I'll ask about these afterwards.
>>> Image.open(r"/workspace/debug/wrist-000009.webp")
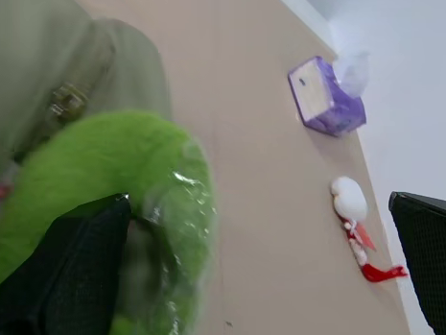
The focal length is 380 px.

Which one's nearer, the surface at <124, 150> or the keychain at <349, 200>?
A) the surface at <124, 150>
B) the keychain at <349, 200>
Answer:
A
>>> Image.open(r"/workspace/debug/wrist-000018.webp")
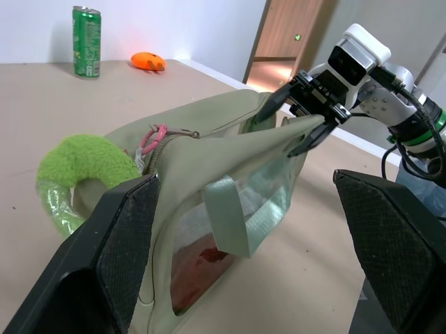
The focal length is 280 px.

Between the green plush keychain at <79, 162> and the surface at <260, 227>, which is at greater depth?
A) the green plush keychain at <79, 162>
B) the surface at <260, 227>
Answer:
B
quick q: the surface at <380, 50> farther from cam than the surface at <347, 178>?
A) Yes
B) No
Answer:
A
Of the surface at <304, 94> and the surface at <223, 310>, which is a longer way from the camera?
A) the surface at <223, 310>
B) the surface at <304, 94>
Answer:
B
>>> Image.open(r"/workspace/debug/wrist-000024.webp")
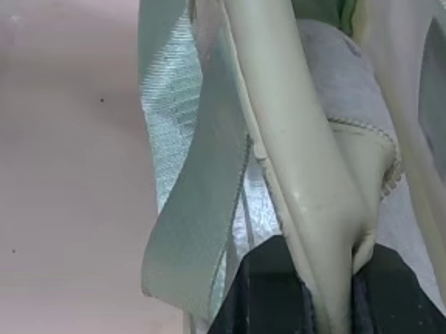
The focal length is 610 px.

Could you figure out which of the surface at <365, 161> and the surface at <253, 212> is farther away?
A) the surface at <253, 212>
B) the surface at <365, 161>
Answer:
A
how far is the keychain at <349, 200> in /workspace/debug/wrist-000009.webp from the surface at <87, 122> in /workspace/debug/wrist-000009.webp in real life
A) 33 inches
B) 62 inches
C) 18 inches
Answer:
C
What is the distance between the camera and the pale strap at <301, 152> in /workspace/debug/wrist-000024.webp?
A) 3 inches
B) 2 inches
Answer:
A
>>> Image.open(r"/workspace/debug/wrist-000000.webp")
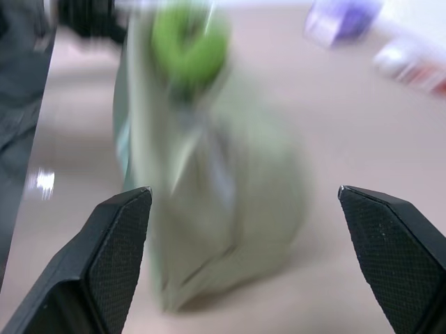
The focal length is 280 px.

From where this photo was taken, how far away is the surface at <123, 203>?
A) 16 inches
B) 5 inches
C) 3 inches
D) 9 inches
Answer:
C
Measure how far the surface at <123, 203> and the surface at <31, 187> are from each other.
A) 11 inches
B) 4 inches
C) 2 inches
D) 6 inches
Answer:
A
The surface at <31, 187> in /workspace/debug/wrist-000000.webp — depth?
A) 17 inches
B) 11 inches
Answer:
B
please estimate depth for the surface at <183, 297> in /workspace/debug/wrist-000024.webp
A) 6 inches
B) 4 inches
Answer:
A
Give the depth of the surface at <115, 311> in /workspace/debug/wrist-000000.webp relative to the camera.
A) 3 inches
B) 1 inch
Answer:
A
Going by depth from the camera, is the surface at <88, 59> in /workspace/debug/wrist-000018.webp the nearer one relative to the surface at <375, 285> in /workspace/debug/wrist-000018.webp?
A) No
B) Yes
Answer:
A
